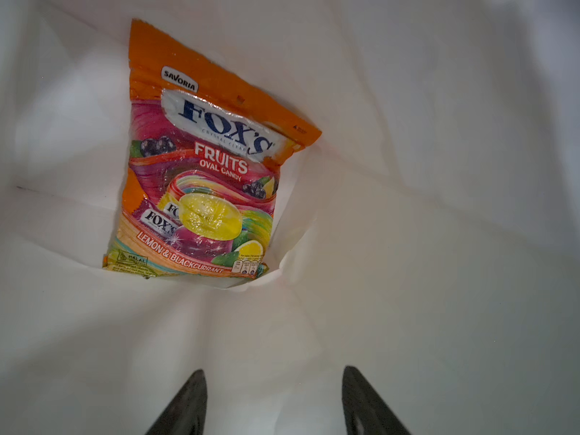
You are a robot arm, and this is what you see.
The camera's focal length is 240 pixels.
The z-distance from the camera to point (85, 159) is 0.185m.
Looking through the camera, point (247, 172) is about 0.203m away.
The picture puts point (235, 113) at a depth of 0.201m.
Point (212, 249) and point (201, 417) are 0.138m apart.
The scene depth at point (201, 417) is 0.076m.
From point (85, 159) to point (174, 61) it is 0.099m.
Point (125, 140) sits 0.204m from the camera.
The distance from the camera to point (212, 249) is 0.204m.
